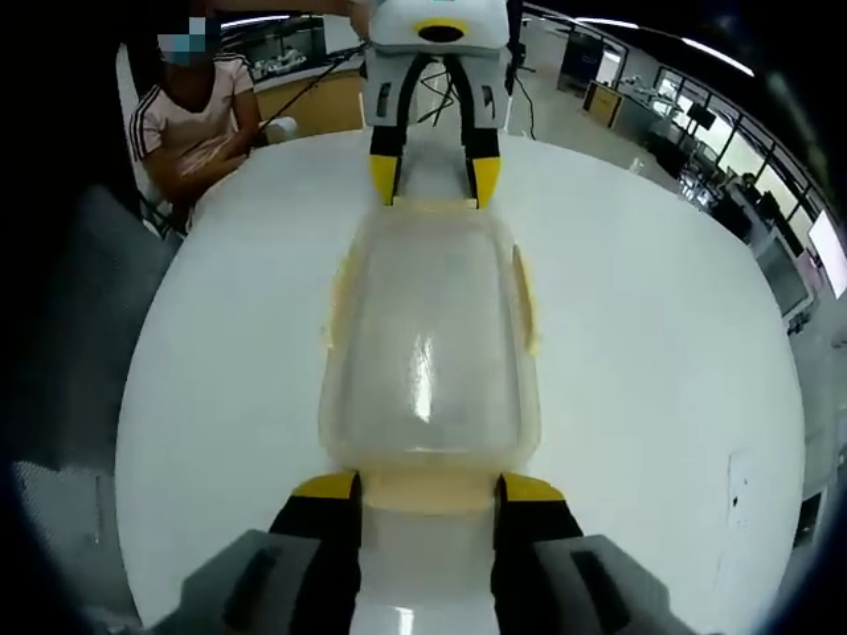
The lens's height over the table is 15 centimetres.
